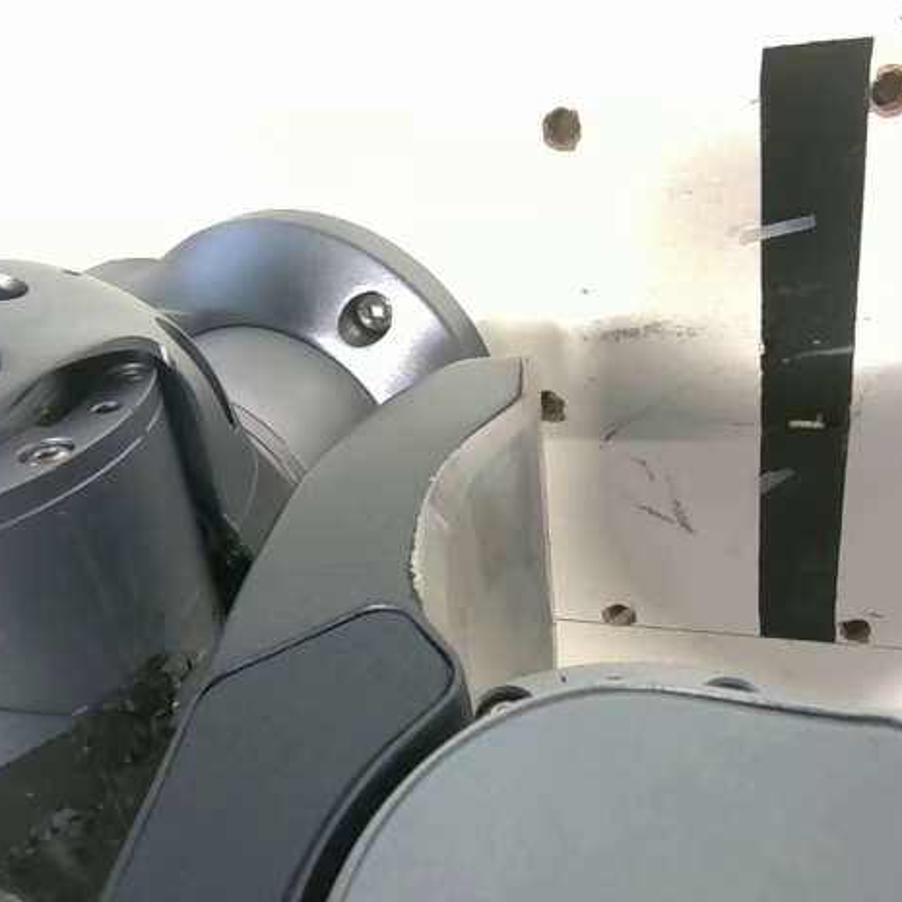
### width of the straight black tape strip?
20mm

### How far into the scene is the straight black tape strip, counting from the camera?
172mm

